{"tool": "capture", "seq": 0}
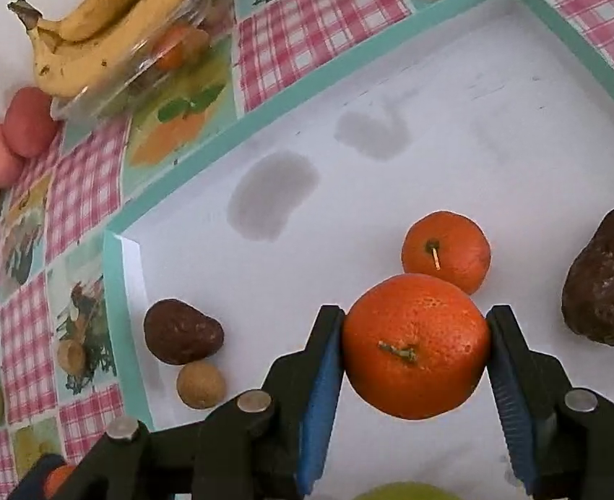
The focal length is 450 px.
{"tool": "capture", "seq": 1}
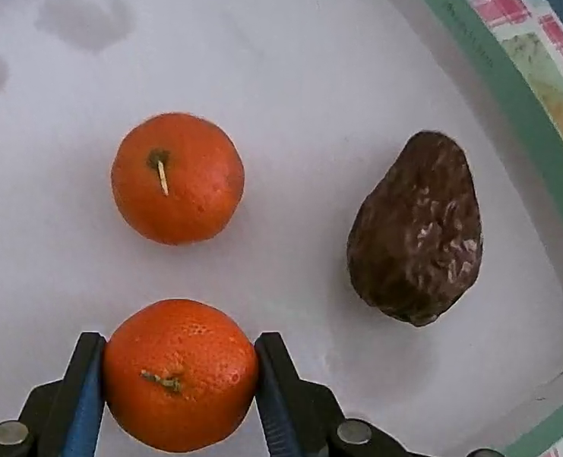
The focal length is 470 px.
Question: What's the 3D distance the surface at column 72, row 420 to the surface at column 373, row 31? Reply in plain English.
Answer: 146 millimeters or so.

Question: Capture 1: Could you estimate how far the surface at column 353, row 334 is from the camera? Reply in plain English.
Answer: Depth: 129 millimeters.

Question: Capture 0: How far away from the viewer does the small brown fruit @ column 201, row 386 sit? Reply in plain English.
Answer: 203 millimeters.

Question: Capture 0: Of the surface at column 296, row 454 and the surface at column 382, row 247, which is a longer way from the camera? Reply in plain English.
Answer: It's the surface at column 382, row 247.

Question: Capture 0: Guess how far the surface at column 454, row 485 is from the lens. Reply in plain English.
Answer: The camera is 156 millimeters from the surface at column 454, row 485.

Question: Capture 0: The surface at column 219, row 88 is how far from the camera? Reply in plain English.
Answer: It's 291 millimeters away.

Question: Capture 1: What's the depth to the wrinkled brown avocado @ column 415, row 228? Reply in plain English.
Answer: The depth is 104 millimeters.

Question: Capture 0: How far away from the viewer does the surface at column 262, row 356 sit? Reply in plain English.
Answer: I'd estimate 214 millimeters.

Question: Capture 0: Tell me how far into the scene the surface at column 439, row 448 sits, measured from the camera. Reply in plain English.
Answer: 163 millimeters, roughly.

